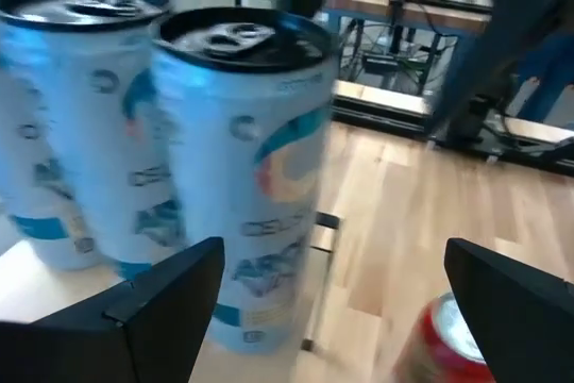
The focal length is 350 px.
**In gripper coordinates, how is the tall silver printed beverage can at pixel x=11, y=154 offset from the fingertips?**
142 millimeters to the left; 20 millimeters up; 51 millimeters forward.

**Does reaching the red can at pixel x=440, y=356 mean moving the hand left or right?**
Right.

**Estimate how much forward motion is left before the fingertips draw level with the red can at pixel x=440, y=356.**
About 82 millimeters.

**End effector frame, image vertical: up or down toward the red can at pixel x=440, y=356?**
Down.

